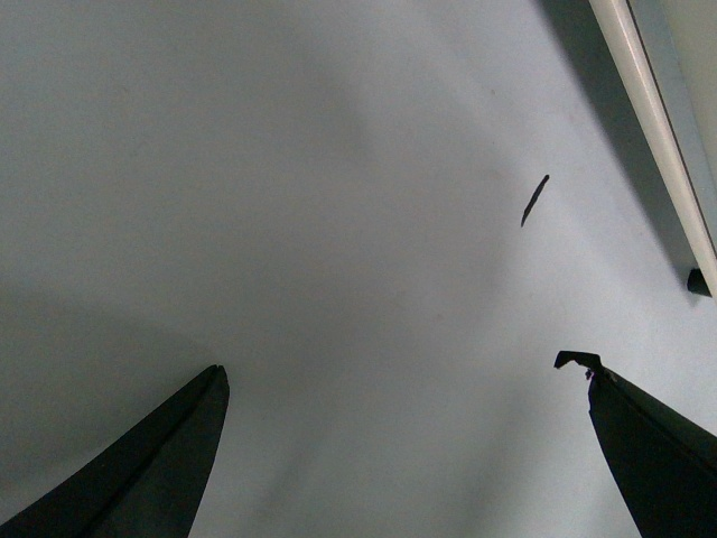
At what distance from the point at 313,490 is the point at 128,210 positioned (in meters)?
0.09

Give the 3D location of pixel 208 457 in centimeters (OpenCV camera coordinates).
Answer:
(-3.0, 3.6, 8.9)

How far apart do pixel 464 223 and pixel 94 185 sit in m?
0.10

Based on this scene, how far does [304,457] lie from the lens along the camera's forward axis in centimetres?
11.9

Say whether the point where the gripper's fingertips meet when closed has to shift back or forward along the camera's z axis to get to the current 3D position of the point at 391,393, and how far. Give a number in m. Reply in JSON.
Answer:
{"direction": "forward", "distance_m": 0.035}

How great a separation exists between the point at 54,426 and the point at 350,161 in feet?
0.28

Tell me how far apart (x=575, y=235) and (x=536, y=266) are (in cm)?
3.0

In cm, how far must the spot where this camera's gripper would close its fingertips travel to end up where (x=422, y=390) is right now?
4.9

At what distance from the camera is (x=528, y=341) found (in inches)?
7.07

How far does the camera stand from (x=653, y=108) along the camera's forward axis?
0.14 m

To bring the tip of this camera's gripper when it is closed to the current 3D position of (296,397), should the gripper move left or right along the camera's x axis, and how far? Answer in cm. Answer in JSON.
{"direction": "left", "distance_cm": 2.5}

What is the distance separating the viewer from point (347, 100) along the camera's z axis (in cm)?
10.9

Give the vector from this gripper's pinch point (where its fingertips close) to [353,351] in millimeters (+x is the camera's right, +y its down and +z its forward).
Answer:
(-10, 0, 23)

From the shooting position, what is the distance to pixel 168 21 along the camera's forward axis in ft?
0.27

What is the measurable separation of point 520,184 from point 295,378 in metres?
0.10

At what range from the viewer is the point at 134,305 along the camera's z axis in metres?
0.09

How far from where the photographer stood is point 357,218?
0.12 meters

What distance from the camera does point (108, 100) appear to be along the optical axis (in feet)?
0.27

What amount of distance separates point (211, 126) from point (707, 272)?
24.3 cm

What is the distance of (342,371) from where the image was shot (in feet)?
0.40

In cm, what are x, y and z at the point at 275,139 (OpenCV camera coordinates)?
(-1.9, -3.0, 10.0)

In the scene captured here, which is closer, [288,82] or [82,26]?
[82,26]

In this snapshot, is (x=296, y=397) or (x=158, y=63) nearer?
(x=158, y=63)

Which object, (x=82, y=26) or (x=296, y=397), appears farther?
(x=296, y=397)

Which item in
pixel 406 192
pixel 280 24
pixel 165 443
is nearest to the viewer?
pixel 165 443

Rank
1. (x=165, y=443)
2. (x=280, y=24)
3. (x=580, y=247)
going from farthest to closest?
(x=580, y=247) > (x=280, y=24) > (x=165, y=443)

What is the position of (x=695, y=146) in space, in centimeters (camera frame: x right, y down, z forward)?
(11.5, -4.4, 15.1)
